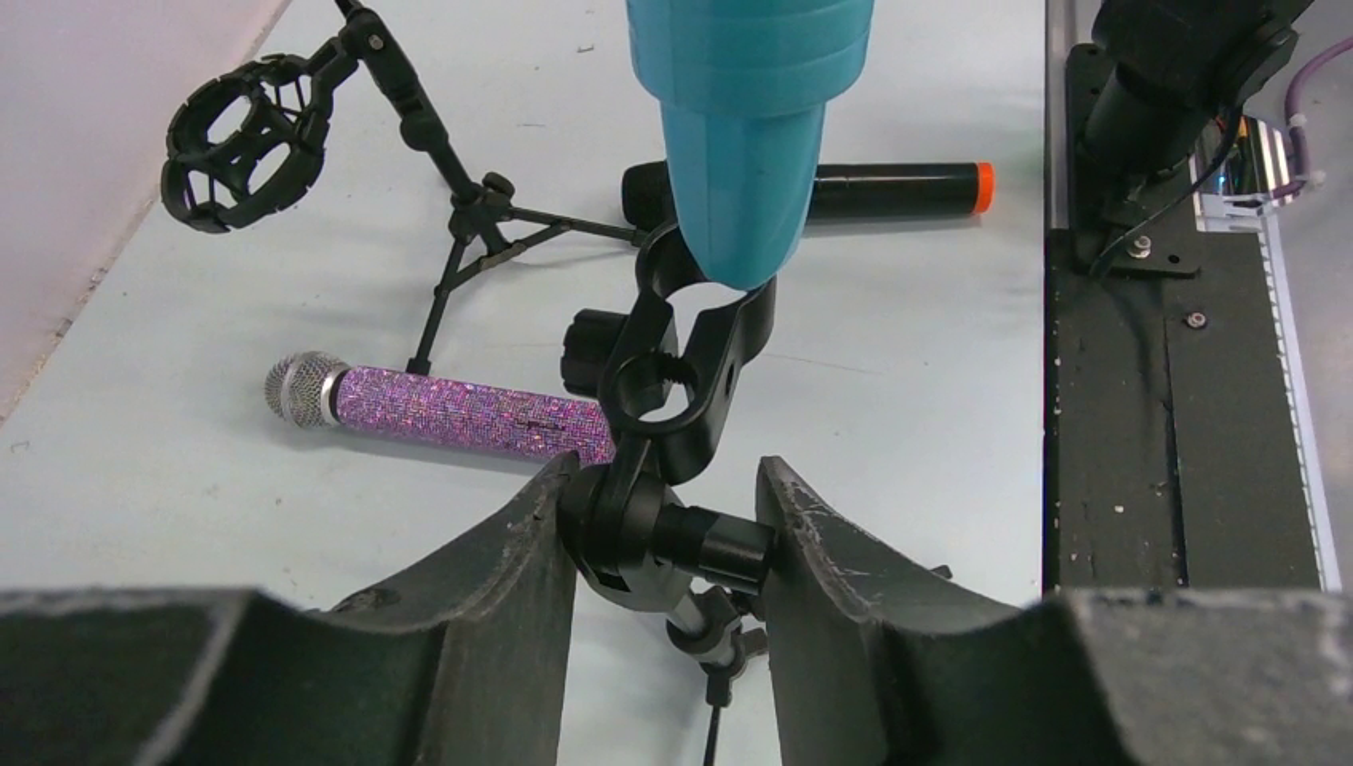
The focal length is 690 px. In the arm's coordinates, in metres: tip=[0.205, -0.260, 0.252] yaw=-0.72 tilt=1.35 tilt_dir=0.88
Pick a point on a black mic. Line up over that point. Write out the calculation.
Black mic: at (857, 190)
Going straight down, the gripper lands at: (674, 471)
Gap right in the picture ≈ 0.085 m
Gap up in the picture ≈ 0.265 m
Picture right, in the arm's axes = (cos(yaw), sin(yaw)) = (cos(-0.72), sin(-0.72)) = (0.752, -0.659)
Picture up, in the arm's axes = (-sin(yaw), cos(yaw)) = (0.659, 0.752)
Move = gap right * picture right + gap up * picture up = 0.085 * (0.752, -0.659) + 0.265 * (0.659, 0.752) = (0.239, 0.143) m
Target = tip + move = (0.205, -0.260) + (0.239, 0.143) = (0.444, -0.117) m
Length of the move = sqrt(0.239^2 + 0.143^2) = 0.279 m
Lined up to begin with (within 0.02 m)? 0.279 >= 0.02, so no
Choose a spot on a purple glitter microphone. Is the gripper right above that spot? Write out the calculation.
Purple glitter microphone: at (326, 394)
Going straight down, the gripper lands at: (674, 471)
Gap right in the picture ≈ -0.252 m
Gap up in the picture ≈ 0.138 m
Picture right, in the arm's axes = (cos(yaw), sin(yaw)) = (cos(-0.72), sin(-0.72)) = (0.752, -0.659)
Picture up, in the arm's axes = (-sin(yaw), cos(yaw)) = (0.659, 0.752)
Move = gap right * picture right + gap up * picture up = -0.252 * (0.752, -0.659) + 0.138 * (0.659, 0.752) = (-0.099, 0.270) m
Target = tip + move = (0.205, -0.260) + (-0.099, 0.270) = (0.106, 0.010) m
Length of the move = sqrt((-0.099)^2 + 0.270^2) = 0.288 m
Lined up (within 0.02 m)? 0.288 >= 0.02, so no
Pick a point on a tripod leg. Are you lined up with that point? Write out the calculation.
Tripod leg: at (420, 363)
Going straight down, the gripper lands at: (674, 471)
Gap right in the picture ≈ -0.209 m
Gap up in the picture ≈ 0.170 m
Picture right, in the arm's axes = (cos(yaw), sin(yaw)) = (cos(-0.72), sin(-0.72)) = (0.752, -0.659)
Picture up, in the arm's axes = (-sin(yaw), cos(yaw)) = (0.659, 0.752)
Move = gap right * picture right + gap up * picture up = -0.209 * (0.752, -0.659) + 0.170 * (0.659, 0.752) = (-0.045, 0.266) m
Target = tip + move = (0.205, -0.260) + (-0.045, 0.266) = (0.160, 0.006) m
Length of the move = sqrt((-0.045)^2 + 0.266^2) = 0.270 m
Lined up (within 0.02 m)? 0.270 >= 0.02, so no
